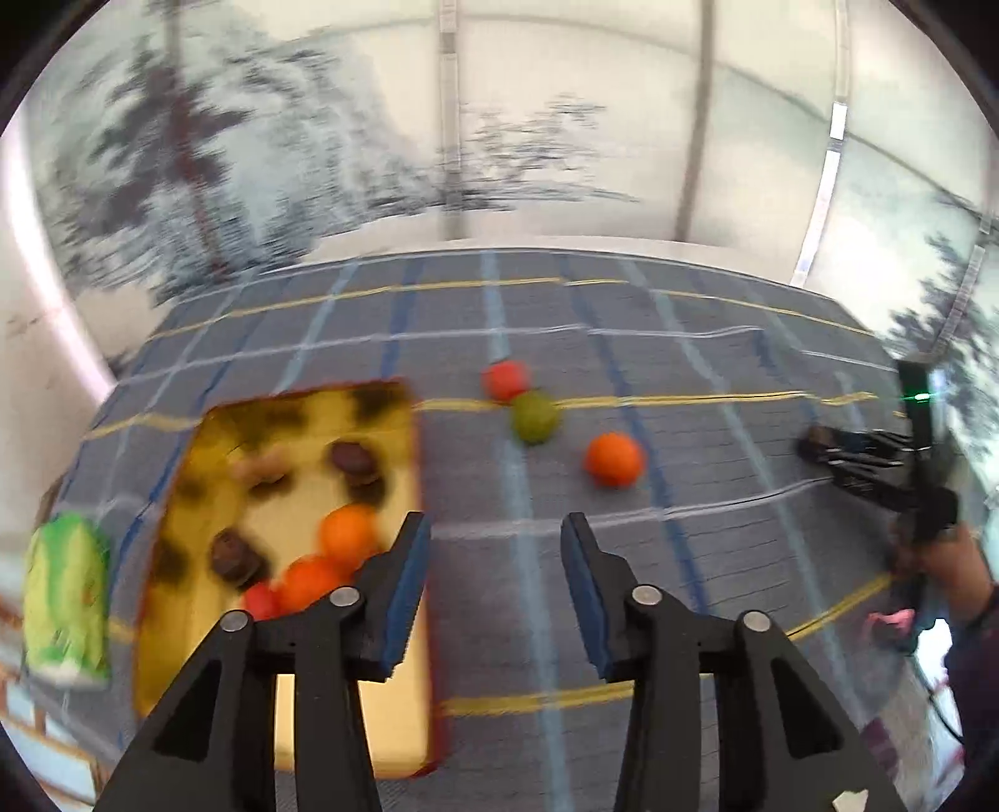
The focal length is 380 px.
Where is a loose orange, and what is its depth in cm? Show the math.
Position in the image: (614, 460)
Opposite edges: (585, 454), (646, 466)
Size in the image = √((646 − 585)² + (466 − 454)²) = 62 px
Real size ≈ 4.3 cm
Distance = focal length × real size ÷ size in the image = 380 × 4.3 ÷ 62 = 26.4 cm
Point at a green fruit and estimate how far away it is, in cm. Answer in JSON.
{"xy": [534, 417], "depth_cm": 26.6}
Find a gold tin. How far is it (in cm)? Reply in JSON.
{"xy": [206, 463], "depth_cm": 22.9}
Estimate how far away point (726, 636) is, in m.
0.06
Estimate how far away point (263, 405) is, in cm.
25.1
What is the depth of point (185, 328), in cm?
43.0
